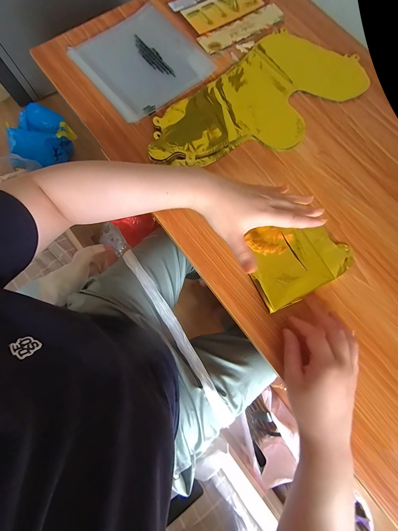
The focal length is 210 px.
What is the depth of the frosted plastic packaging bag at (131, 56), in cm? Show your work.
Endpoints: (96, 88), (182, 33)
Real size ≈ 19.2 cm
Size in pixels = sqrt((182 - 96)^2 + (88 - 33)^2) = 102 px
Depth = focal length * real size / size in pixels = 210 * 19.2 / 102 = 39.5 cm
